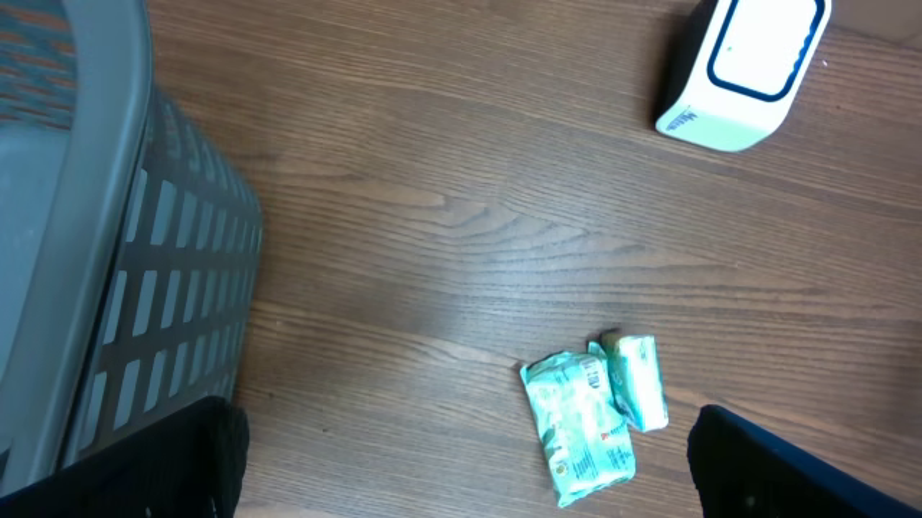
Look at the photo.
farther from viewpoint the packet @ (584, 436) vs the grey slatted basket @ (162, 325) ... The packet.
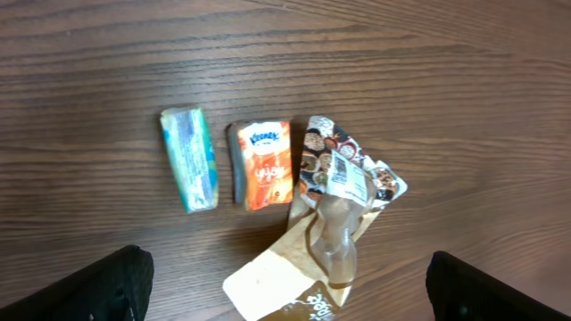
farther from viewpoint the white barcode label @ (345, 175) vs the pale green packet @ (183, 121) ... The white barcode label.
